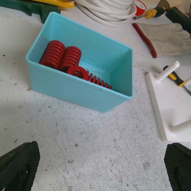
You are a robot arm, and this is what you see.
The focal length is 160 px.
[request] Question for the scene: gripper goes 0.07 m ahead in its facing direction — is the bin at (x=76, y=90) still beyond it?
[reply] yes
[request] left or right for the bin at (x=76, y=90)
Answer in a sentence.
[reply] With respect to the fingers, the bin at (x=76, y=90) is located on the left.
